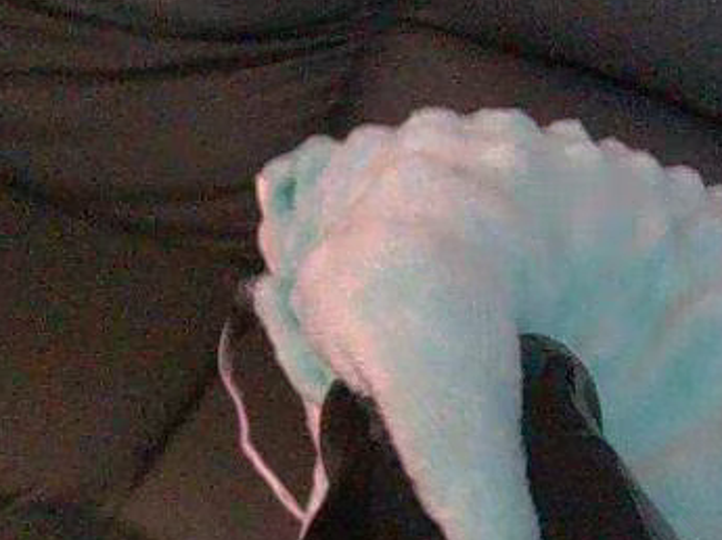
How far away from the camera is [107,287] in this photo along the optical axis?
2.020ft

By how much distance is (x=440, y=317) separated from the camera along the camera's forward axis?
0.07 m

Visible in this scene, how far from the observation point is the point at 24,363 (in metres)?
0.54

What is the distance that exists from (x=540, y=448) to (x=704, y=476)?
0.06 metres

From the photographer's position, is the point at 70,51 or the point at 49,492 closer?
the point at 49,492

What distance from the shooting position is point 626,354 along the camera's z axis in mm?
116

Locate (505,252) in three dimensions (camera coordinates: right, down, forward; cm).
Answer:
(1.7, -0.2, 9.7)

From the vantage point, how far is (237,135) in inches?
25.76

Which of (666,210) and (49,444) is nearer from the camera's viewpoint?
(666,210)

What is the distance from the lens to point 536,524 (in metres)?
0.06

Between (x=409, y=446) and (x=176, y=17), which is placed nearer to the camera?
(x=409, y=446)

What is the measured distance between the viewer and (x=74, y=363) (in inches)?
21.92

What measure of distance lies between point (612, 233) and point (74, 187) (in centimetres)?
59.3

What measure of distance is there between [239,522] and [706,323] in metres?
0.42

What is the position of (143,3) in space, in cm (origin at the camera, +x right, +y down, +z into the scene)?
(-15.4, -18.8, 62.0)

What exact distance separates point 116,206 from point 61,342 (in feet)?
0.44

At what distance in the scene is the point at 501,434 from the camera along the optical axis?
0.06m

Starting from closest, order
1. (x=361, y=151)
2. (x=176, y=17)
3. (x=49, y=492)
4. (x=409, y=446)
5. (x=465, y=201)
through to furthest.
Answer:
(x=409, y=446)
(x=465, y=201)
(x=361, y=151)
(x=49, y=492)
(x=176, y=17)

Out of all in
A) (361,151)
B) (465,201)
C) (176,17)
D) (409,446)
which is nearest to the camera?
(409,446)

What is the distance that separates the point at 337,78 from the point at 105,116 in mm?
176

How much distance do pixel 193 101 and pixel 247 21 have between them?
0.232ft

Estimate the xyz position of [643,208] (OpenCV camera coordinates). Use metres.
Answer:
(0.043, -0.009, 0.127)

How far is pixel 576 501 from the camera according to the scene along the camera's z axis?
0.06 metres
